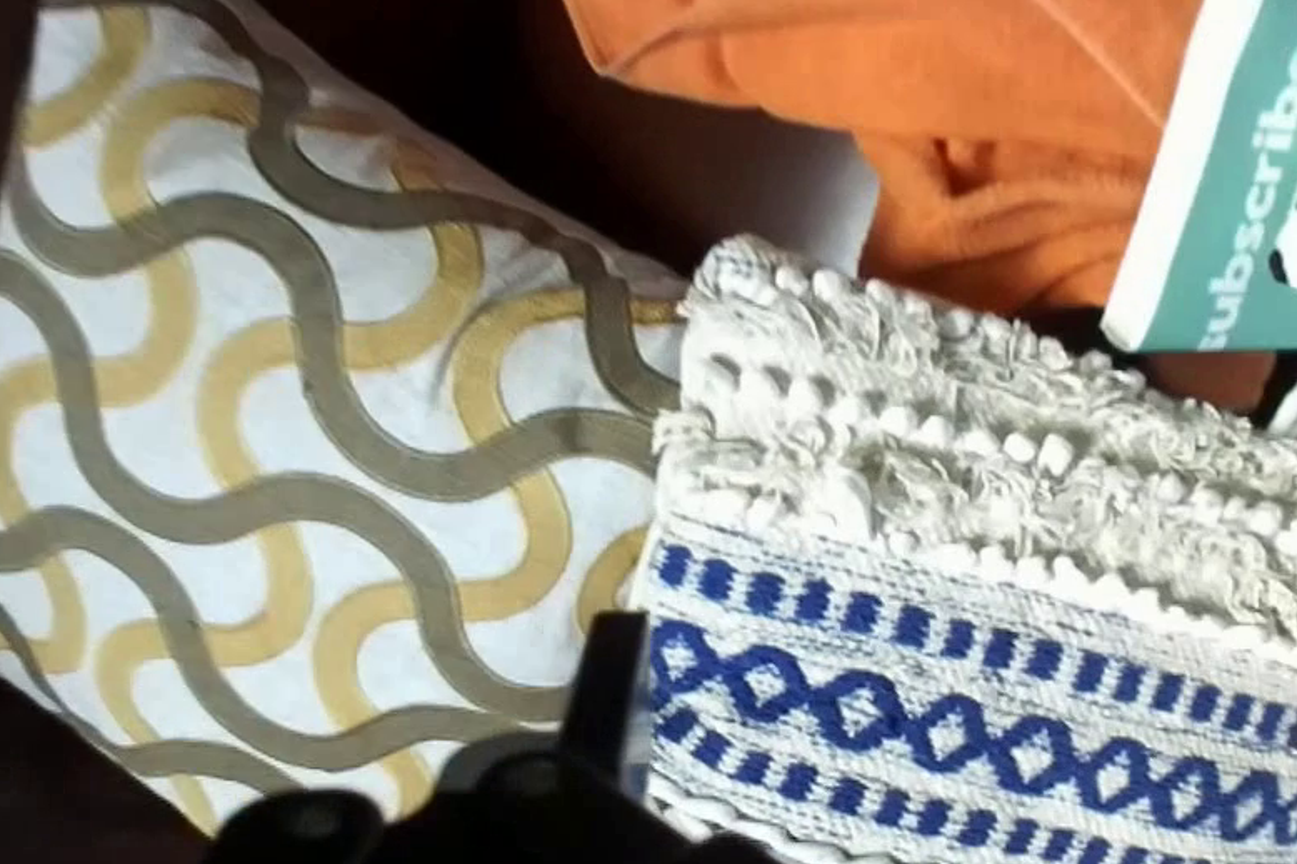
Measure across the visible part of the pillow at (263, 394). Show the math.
Actual span ≈ 35.2 cm
Endpoints: (44, 705), (440, 144)
Apparent span = √((440 − 44)² + (705 − 144)²) = 687 px
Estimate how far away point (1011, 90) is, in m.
0.530
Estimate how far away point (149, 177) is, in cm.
54.2
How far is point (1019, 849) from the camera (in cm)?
55.1
